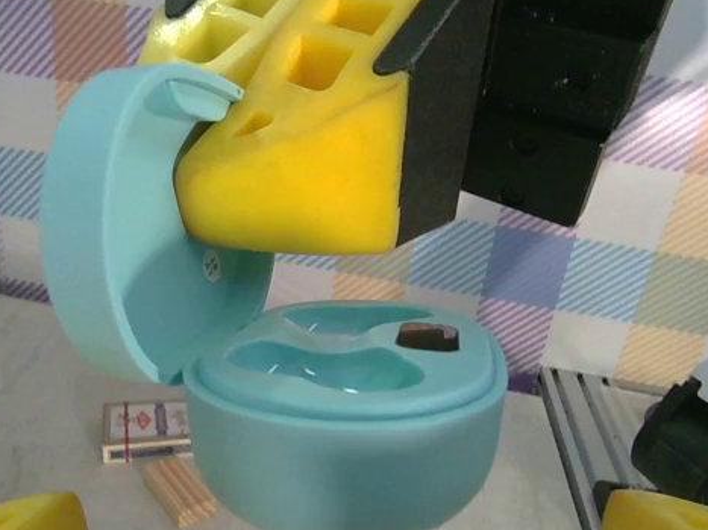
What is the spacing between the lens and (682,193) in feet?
2.11

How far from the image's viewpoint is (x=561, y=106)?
13.4 cm

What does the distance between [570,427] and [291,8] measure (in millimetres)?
588

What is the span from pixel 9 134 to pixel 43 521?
0.77 metres

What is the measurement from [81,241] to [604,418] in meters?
0.64

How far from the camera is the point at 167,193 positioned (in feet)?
0.30

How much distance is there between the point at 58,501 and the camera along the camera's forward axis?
0.08 m

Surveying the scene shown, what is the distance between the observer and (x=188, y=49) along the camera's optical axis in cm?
10.5

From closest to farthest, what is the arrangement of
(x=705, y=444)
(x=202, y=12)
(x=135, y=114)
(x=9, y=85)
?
(x=135, y=114) → (x=202, y=12) → (x=705, y=444) → (x=9, y=85)

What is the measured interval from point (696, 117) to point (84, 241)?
67.5 cm

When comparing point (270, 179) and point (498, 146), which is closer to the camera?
point (270, 179)

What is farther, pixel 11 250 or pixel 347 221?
pixel 11 250

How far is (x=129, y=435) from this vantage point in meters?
0.47

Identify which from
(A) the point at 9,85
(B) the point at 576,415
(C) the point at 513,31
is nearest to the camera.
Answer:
(C) the point at 513,31

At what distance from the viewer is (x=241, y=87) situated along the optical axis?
0.324ft

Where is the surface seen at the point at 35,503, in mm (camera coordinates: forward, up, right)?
(80, -34, -45)

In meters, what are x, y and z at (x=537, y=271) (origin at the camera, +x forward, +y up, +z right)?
(0.689, -0.009, 0.210)

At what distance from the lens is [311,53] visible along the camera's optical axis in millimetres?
99

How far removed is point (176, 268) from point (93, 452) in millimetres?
439

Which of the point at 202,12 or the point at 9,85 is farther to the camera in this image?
the point at 9,85

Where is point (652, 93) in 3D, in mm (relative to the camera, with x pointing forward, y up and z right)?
(614, 172, 300)

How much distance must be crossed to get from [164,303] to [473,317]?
643mm

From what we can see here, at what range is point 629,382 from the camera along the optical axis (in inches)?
28.09
